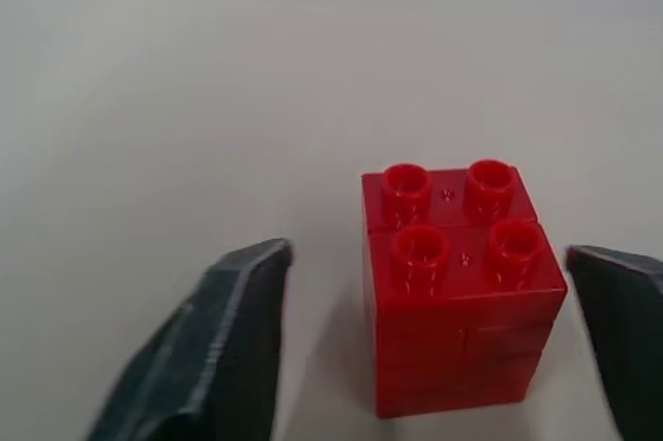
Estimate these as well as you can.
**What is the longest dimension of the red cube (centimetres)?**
Maybe 4.8 centimetres.

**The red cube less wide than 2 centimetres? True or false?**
false

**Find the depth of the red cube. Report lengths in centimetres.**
Estimated at 8.8 centimetres.

